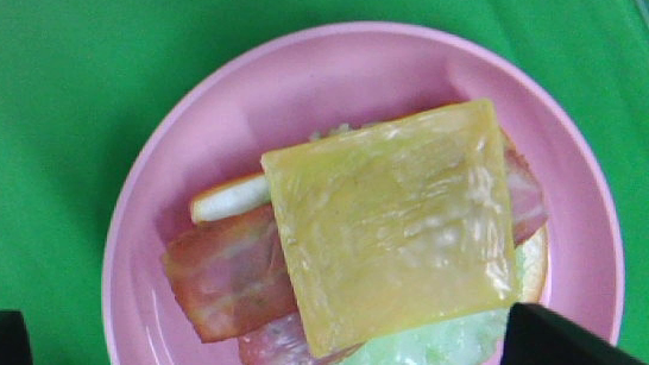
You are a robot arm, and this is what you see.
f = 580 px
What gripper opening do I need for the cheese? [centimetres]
Approximately 8.7 cm
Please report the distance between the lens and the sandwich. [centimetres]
Approximately 22.1 cm
